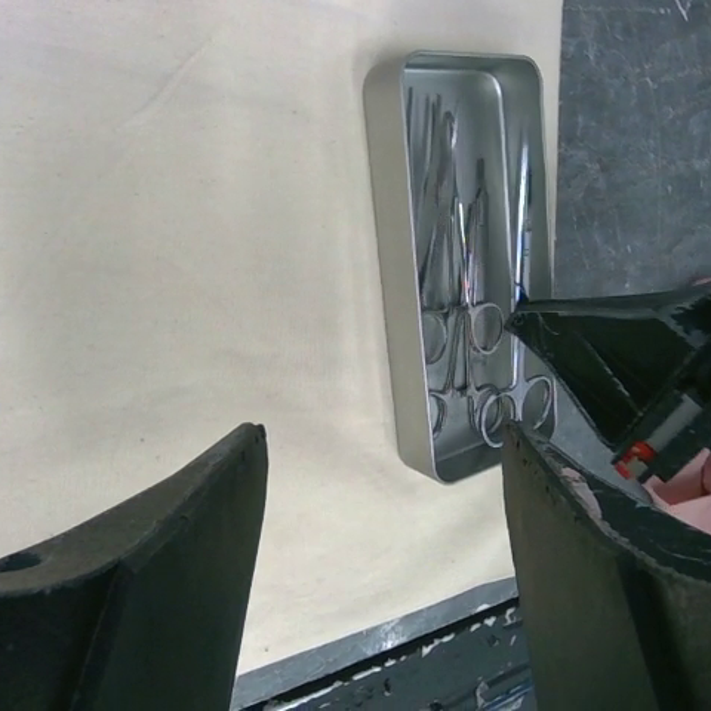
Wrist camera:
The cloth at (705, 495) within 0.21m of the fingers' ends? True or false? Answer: false
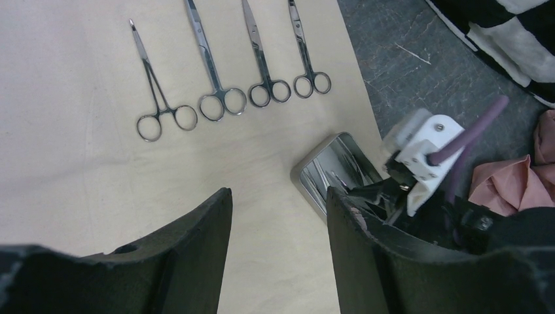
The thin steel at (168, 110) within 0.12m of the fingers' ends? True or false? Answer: false
